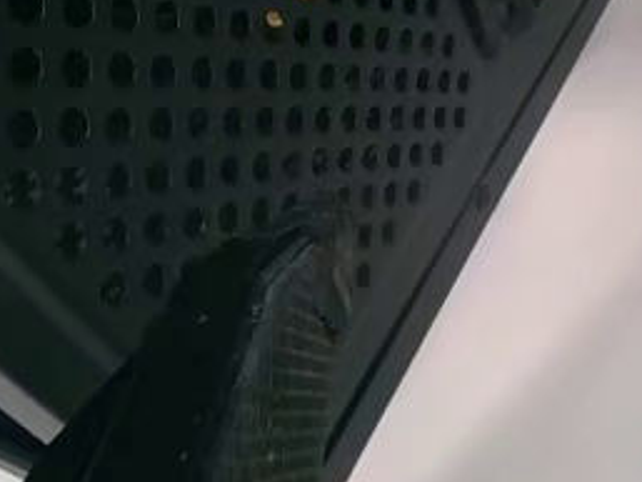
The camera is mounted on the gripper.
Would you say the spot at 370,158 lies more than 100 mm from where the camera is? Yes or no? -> Yes.
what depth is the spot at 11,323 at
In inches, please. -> 5
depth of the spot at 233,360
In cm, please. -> 8
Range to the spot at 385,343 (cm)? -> 19
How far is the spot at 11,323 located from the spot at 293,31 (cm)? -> 6
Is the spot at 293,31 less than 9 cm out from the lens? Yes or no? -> No.
